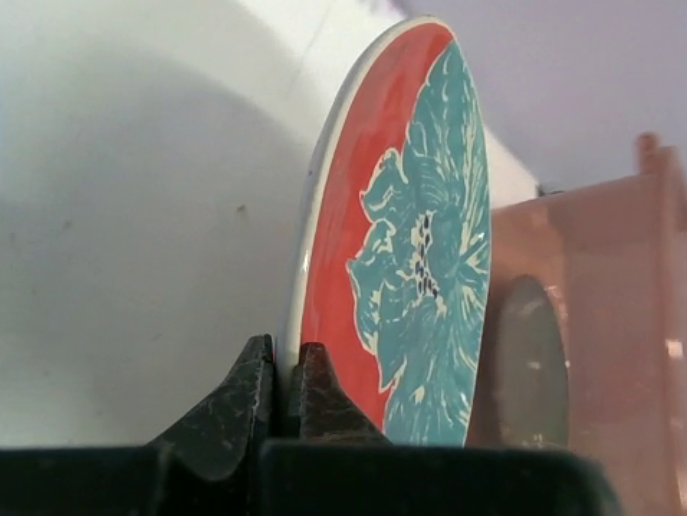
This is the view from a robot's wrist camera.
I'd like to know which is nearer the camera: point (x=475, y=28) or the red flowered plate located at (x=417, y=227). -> the red flowered plate located at (x=417, y=227)
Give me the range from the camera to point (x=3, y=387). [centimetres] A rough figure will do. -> approx. 17 cm
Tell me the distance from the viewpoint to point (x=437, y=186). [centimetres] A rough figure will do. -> approx. 25 cm
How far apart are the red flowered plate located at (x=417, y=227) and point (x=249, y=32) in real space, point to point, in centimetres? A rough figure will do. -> approx. 14 cm
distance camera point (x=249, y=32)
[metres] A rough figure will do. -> approx. 0.29 m
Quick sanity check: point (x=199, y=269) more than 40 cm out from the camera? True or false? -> false
